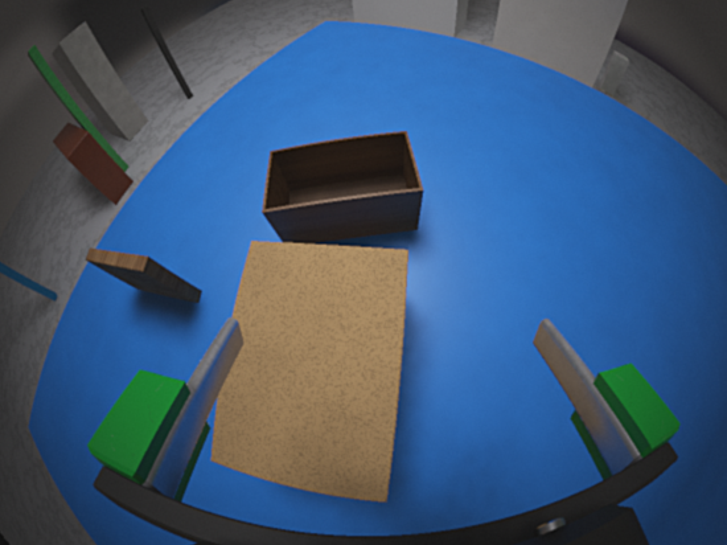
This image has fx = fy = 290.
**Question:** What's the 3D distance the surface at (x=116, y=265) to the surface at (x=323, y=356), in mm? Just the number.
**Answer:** 215

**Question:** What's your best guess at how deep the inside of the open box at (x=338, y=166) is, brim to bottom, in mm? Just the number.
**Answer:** 64

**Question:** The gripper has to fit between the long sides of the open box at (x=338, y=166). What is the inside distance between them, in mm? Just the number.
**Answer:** 71

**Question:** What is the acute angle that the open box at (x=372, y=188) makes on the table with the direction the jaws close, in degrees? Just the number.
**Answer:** 7

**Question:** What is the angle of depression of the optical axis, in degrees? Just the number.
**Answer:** 68

